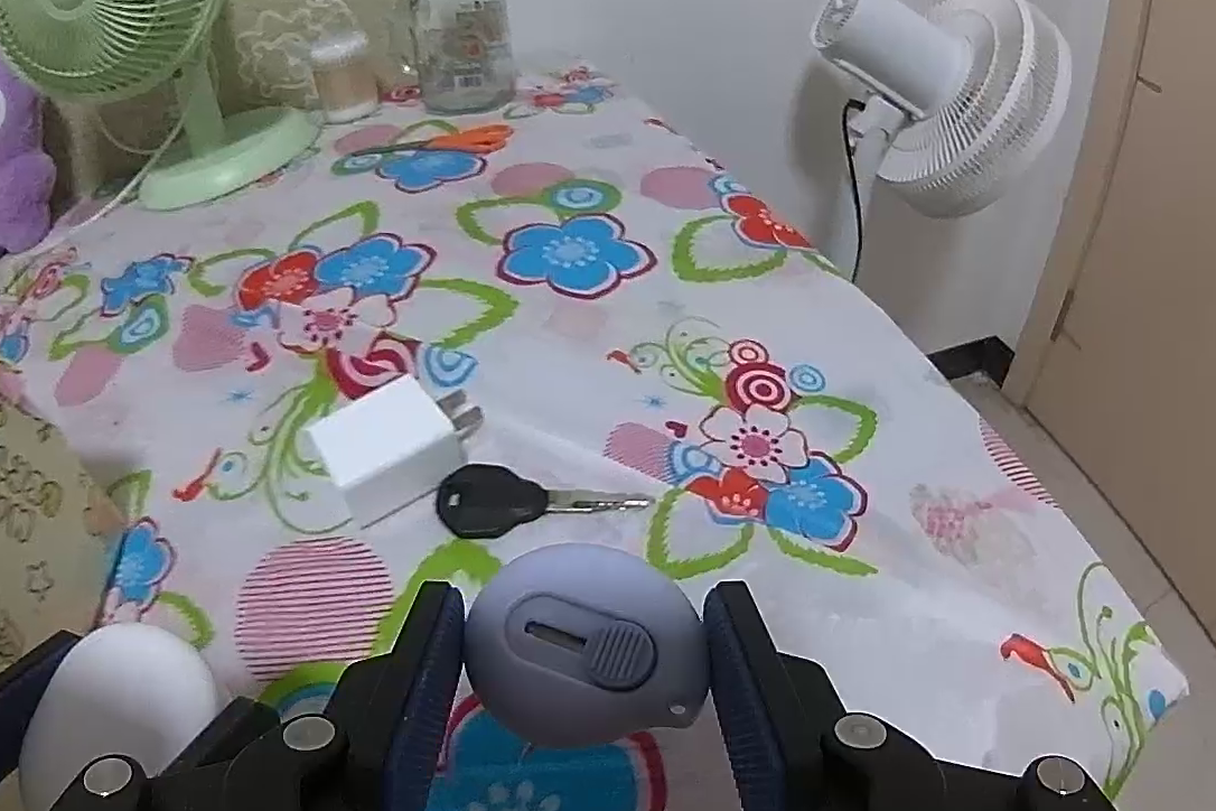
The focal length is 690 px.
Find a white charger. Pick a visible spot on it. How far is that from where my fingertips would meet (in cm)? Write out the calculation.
Where the fingertips would meet: pixel (588, 618), depth: about 12.9 cm
White charger: pixel (385, 450), depth: about 22.7 cm
Forward = object depth - fingertip depth = 22.7 - 12.9 = 9.8 cm
Right of the fingertips: about -6.8 cm
Down from the fingertips: about -2.9 cm
Distance = sqrt(forward^2 + right^2 + down^2) = sqrt(9.8^2 + (-6.8)^2 + (-2.9)^2) = 12.3 cm
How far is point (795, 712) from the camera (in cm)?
8.1
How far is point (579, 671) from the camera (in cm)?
11.0
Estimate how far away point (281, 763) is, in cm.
7.0
